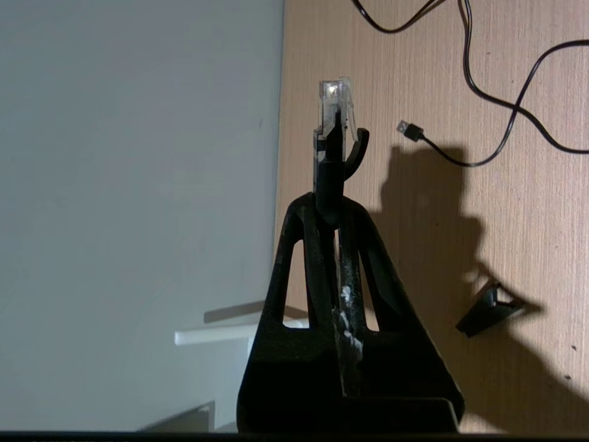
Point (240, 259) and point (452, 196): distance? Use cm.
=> Approximately 27.1 cm.
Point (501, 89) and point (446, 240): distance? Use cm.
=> Approximately 16.0 cm.
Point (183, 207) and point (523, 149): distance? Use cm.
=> Approximately 35.7 cm.
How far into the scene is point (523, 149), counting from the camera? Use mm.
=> Roughly 382 mm from the viewpoint.
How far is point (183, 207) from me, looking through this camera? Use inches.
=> Approximately 18.1 in.
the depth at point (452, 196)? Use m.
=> It's about 0.423 m away.
